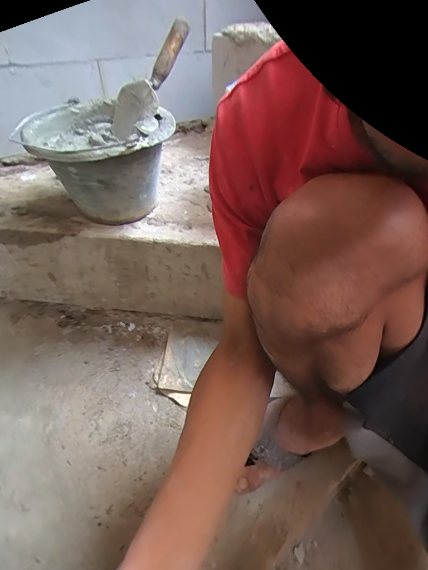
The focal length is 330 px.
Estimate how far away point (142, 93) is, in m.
0.606
